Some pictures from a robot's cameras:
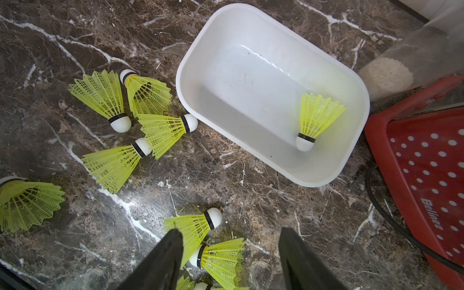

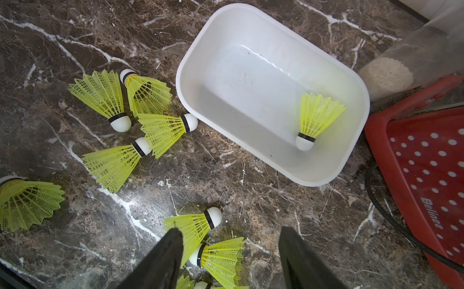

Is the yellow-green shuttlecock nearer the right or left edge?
left
